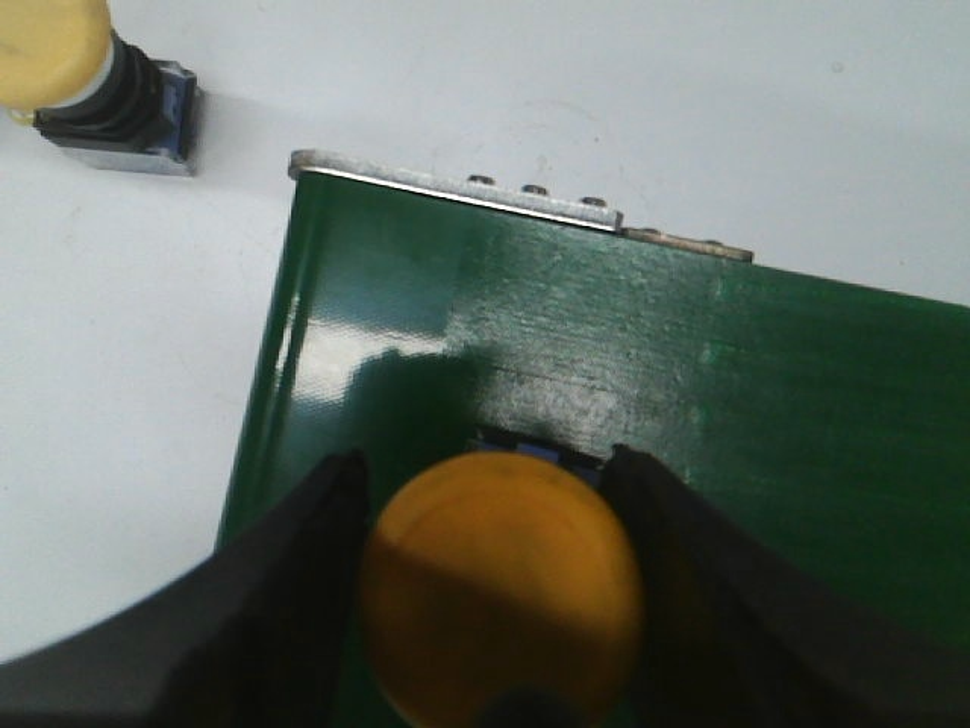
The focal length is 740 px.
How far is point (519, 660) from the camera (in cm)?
10.0
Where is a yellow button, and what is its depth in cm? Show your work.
Position in the image: (500, 575)
Endpoints: (361, 590), (641, 590)
Span in pixels = 641 - 361 = 280 px
Real span ~ 3.9 cm
Distance from the camera = focal length * real span / span in pixels = 740 * 3.9 / 280 = 10.3 cm
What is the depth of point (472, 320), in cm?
17.5
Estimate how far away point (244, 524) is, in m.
0.170
